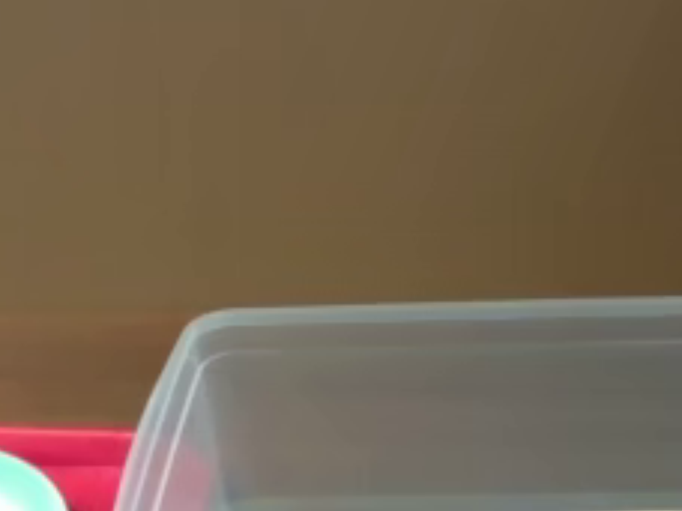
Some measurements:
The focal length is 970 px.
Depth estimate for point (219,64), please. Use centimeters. Point (219,64) sits about 57.4 cm away.
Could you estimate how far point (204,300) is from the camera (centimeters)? 63.4 cm from the camera.
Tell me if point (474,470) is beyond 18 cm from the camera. yes
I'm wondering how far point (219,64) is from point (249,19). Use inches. It's about 1.2 in.
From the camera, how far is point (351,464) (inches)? About 15.8 in from the camera.
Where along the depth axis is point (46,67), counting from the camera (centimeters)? Looks like 57.8 cm.
